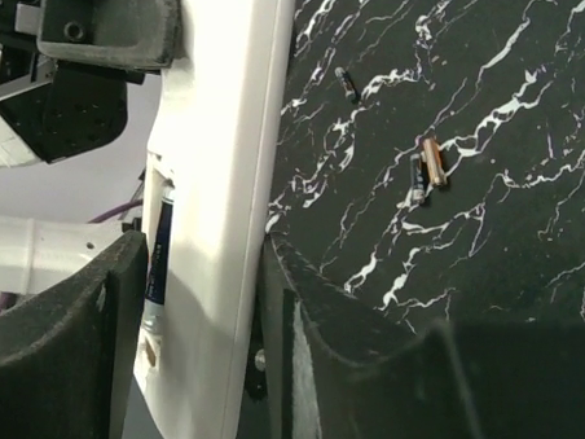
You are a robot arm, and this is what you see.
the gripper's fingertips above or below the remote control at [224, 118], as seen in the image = below
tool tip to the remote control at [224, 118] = 4.0 cm
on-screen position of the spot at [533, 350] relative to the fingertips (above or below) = below
